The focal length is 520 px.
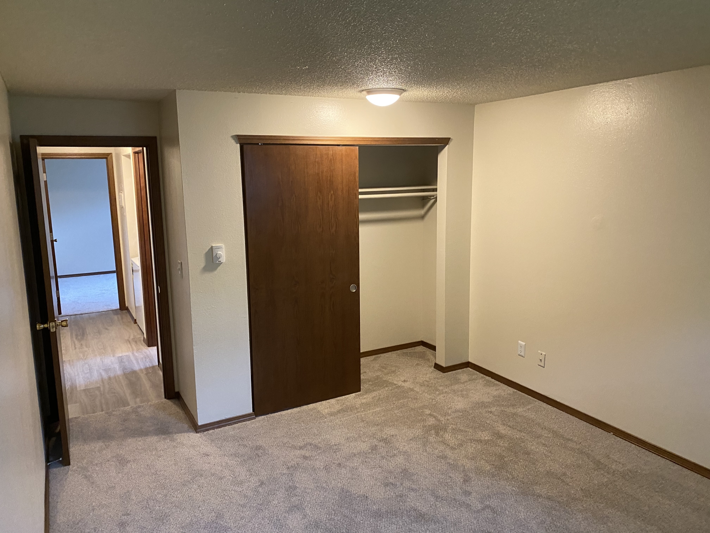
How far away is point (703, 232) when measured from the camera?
2.72 meters

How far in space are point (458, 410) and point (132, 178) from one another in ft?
14.0

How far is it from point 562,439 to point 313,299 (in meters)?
1.86

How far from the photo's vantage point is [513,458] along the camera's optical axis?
3070 mm

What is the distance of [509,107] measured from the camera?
380 cm

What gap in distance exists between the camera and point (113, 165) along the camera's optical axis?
21.3 ft

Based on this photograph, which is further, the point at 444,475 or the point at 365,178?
the point at 365,178

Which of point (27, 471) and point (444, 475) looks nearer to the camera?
point (27, 471)

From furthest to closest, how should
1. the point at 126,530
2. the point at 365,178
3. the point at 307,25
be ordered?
the point at 365,178 → the point at 126,530 → the point at 307,25

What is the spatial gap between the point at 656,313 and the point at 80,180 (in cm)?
922

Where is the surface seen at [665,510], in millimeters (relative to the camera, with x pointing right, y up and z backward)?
(1533, -1205, -2586)

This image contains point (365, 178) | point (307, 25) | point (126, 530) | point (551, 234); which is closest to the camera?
point (307, 25)

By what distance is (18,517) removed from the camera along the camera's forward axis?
1619 millimetres

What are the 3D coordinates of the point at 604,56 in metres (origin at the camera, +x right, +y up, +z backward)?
(1.13, 0.95, -2.36)

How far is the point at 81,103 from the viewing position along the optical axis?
3385 mm

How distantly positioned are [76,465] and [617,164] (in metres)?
3.66

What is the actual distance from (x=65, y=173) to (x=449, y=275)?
772cm

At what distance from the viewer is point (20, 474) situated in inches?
69.9

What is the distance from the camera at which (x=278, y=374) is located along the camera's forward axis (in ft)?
12.1

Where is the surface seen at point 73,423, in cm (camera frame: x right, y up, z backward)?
(-196, -110, -366)

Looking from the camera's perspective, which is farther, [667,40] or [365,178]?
[365,178]

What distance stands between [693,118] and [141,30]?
266 cm

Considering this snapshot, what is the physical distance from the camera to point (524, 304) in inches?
152
